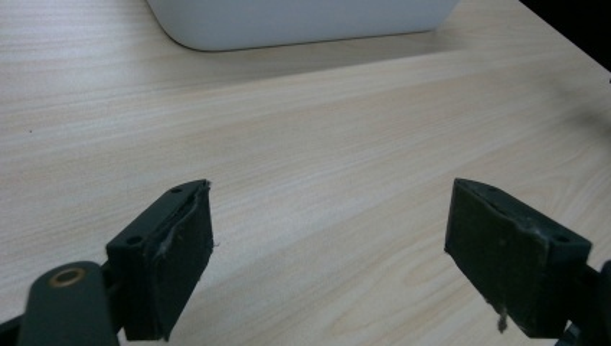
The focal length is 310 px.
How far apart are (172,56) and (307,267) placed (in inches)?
6.15

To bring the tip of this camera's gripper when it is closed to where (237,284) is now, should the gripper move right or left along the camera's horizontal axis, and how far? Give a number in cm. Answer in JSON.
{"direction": "left", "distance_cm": 3.9}

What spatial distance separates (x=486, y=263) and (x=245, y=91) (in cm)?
16.8

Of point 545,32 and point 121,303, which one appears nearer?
point 121,303

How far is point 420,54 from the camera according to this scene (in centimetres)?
30.8

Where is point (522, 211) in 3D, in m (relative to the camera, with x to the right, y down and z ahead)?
(0.052, 0.009, 0.074)

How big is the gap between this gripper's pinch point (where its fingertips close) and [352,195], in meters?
0.07

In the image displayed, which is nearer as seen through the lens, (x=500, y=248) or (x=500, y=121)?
(x=500, y=248)

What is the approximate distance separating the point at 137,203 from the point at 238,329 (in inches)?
2.81

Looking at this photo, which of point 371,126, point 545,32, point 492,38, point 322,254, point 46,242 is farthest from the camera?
point 545,32

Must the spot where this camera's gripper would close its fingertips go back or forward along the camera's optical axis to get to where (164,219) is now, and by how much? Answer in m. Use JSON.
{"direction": "back", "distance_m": 0.042}

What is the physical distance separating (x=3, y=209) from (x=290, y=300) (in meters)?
0.12

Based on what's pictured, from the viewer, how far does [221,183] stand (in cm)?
16.0

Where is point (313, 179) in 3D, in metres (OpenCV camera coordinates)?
(0.004, 0.004, 0.180)

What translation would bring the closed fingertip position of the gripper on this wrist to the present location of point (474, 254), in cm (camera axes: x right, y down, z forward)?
(3.6, 1.4, -3.0)

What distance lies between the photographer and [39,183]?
0.438ft

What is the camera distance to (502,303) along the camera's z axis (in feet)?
0.25

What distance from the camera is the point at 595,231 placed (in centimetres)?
23.8

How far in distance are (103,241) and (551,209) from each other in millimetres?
291

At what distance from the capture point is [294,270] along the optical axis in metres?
0.15

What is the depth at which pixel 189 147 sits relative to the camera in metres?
0.17

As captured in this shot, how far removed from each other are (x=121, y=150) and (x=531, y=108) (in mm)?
367

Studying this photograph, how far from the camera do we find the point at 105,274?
0.06 m

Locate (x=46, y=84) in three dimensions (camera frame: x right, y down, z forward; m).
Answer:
(-0.134, -0.046, 0.161)

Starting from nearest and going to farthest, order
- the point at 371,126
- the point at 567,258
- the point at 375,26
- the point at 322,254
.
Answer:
the point at 567,258
the point at 322,254
the point at 371,126
the point at 375,26

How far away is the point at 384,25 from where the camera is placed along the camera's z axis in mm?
280

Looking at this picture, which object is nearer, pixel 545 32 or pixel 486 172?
pixel 486 172
